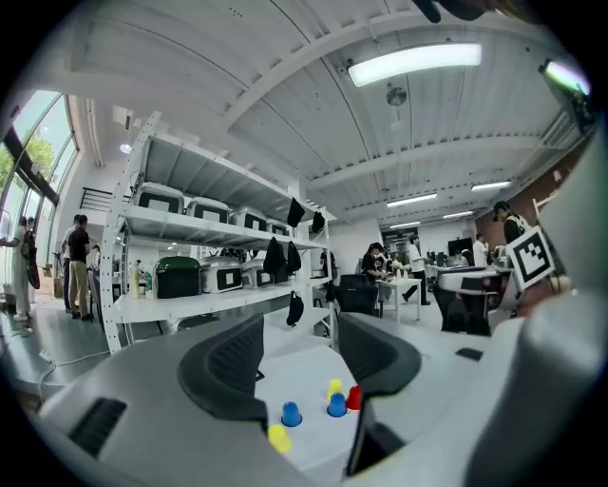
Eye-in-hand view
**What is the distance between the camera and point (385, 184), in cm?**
297.2 cm

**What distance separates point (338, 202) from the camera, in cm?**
392.7 cm

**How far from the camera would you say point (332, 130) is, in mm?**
1661 mm

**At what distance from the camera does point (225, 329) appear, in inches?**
2.4 in

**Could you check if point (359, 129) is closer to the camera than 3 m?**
yes

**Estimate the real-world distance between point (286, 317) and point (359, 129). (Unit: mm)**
2606 mm

